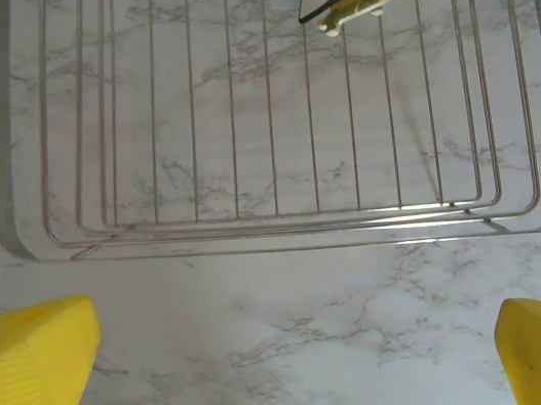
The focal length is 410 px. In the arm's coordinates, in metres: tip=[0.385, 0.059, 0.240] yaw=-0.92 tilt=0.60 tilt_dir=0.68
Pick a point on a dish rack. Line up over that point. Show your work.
Dish rack: pixel (275, 226)
Spot straight below the gripper: (305, 256)
Error right in the picture: about -0.023 m
Error up in the picture: about 0.024 m
Picture right, in the arm's axes = (cos(yaw), sin(yaw)) = (cos(-0.92), sin(-0.92)) = (0.606, -0.796)
Picture up, in the arm's axes = (-sin(yaw), cos(yaw)) = (0.796, 0.606)
Move = error right * picture right + error up * picture up = -0.023 * (0.606, -0.796) + 0.024 * (0.796, 0.606) = (0.005, 0.033) m
New position = tip + move = (0.385, 0.059) + (0.005, 0.033) = (0.390, 0.092) m
Distance to move = sqrt(0.005^2 + 0.033^2) = 0.033 m
Lined up already (within 0.02 m)? 0.033 >= 0.02, so no
